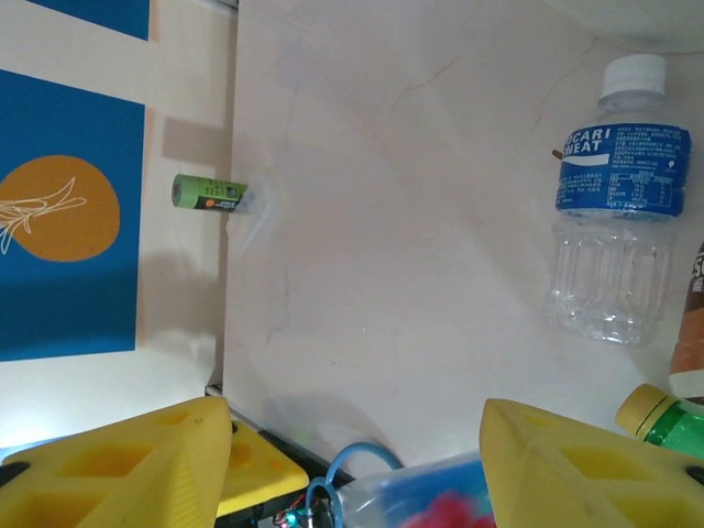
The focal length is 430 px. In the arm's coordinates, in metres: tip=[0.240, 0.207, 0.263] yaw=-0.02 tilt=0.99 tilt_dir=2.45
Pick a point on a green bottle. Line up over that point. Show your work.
Green bottle: at (651, 415)
Where the gripper would land: (678, 345)
Error right in the image ≈ -0.003 m
Error up in the image ≈ -0.034 m
Image right, in the arm's axes = (cos(yaw), sin(yaw)) = (cos(-0.02), sin(-0.02)) = (1.000, -0.020)
Image up, in the arm's axes = (-sin(yaw), cos(yaw)) = (0.020, 1.000)
Move = error right * image right + error up * image up = -0.003 * (1.000, -0.020) + (-0.034) * (0.020, 1.000) = (-0.004, -0.034) m
Target = tip + move = (0.240, 0.207) + (-0.004, -0.034) = (0.236, 0.173) m
Length of the move = sqrt((-0.004)^2 + (-0.034)^2) = 0.034 m
Lined up to begin with (within 0.02 m)? 0.034 >= 0.02, so no
